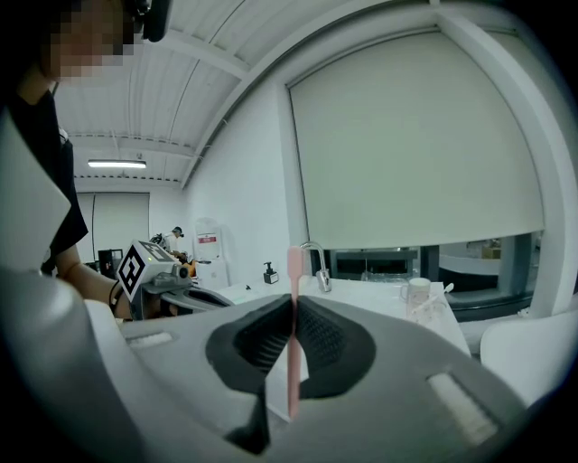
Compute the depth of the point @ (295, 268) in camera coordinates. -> 0.118 m.
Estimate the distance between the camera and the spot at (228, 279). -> 1.504 m.
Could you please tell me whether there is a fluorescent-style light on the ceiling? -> Yes, there is.
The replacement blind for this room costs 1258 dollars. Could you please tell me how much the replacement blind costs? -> The replacement blind costs 1258 dollars.
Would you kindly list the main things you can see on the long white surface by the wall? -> I can see a dark pump bottle, a curved metallic fixture that looks like a tap, and a pale mug.
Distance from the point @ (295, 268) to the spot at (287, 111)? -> 1.399 m.
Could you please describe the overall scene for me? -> This is a bright room with white walls, a white ribbed ceiling and a large pale blind over a window. A gripper in the foreground holds a slim pink object between its black jaws, with a white counter behind it. A person in dark clothing is on the left, near a device bearing a black-and-white square marker.
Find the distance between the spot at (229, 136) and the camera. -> 1.459 m.
